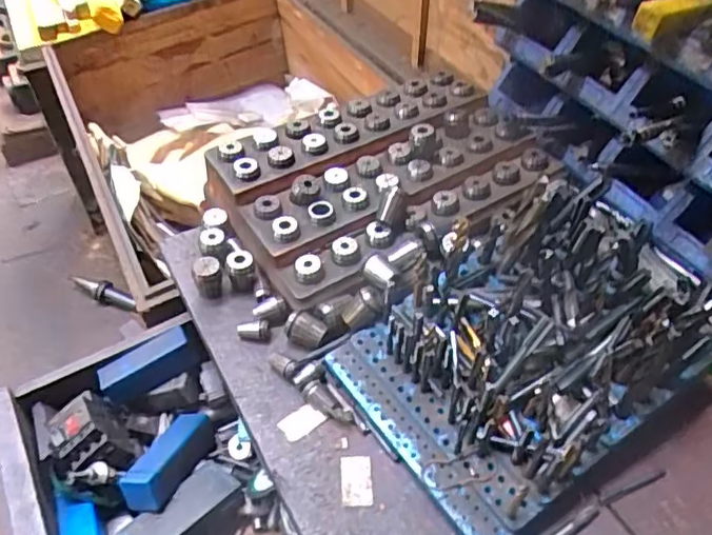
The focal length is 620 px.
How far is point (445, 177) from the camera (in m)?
0.73
